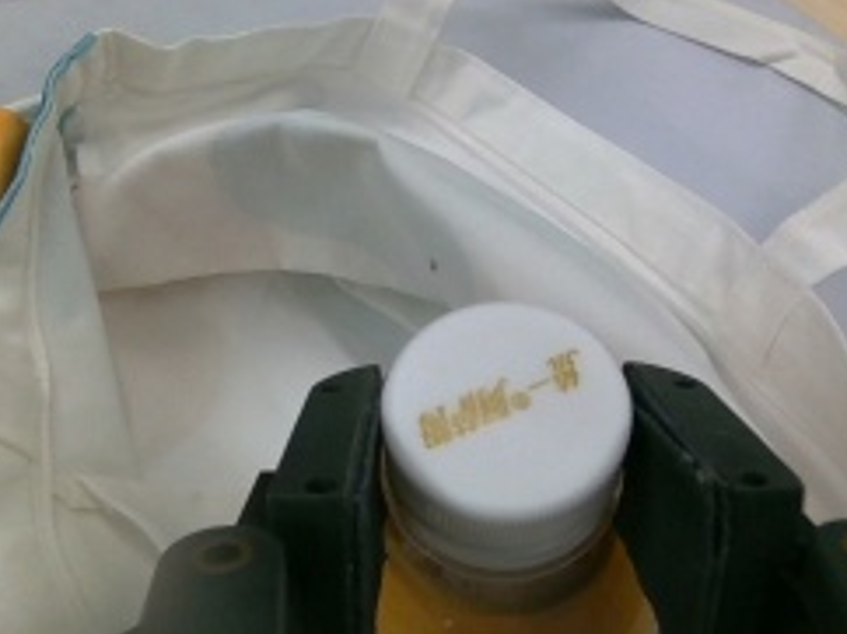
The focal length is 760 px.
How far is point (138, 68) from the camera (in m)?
0.24
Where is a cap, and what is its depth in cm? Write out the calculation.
Location: (502, 390)
Opposite edges: (386, 437), (624, 437)
Size in the image = 624 - 386 = 238 px
Actual size ≈ 2.8 cm
Depth = focal length * actual size / size in the image = 760 * 2.8 / 238 = 8.9 cm
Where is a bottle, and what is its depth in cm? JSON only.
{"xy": [512, 611], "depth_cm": 10.2}
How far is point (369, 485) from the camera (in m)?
0.08
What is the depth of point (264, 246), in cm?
26.5
